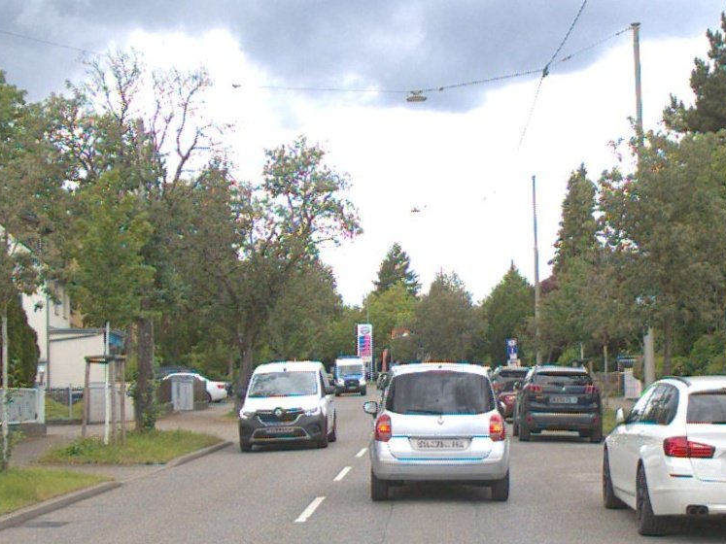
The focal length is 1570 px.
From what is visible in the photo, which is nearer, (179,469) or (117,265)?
(179,469)

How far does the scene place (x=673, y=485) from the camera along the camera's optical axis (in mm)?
13978

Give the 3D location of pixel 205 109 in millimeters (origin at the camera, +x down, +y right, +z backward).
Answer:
(-3479, -3523, -35892)

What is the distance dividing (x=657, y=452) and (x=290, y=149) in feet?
133

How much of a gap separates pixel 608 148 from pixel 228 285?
21.0 meters

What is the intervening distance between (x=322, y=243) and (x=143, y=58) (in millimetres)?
16966

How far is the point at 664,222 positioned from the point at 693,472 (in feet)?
66.2

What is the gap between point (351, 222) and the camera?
175 ft

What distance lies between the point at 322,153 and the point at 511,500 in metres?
37.5

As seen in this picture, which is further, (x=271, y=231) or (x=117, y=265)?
(x=271, y=231)

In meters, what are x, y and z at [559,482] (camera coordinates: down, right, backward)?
(2.80, 2.74, -21.71)

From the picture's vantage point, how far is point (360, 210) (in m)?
52.9

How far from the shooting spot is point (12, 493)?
19.1m

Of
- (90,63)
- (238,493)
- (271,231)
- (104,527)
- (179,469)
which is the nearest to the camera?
(104,527)

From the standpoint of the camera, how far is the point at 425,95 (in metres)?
43.0

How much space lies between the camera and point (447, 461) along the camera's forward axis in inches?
690

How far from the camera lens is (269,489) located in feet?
71.3

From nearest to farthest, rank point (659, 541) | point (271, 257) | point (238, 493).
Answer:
point (659, 541)
point (238, 493)
point (271, 257)

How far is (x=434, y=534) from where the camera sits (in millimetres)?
14654

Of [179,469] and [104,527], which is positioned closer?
[104,527]

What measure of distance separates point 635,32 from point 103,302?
63.4 ft

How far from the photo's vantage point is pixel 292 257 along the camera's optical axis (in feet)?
165

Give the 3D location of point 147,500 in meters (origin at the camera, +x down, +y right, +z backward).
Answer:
(2.90, -2.87, -20.97)
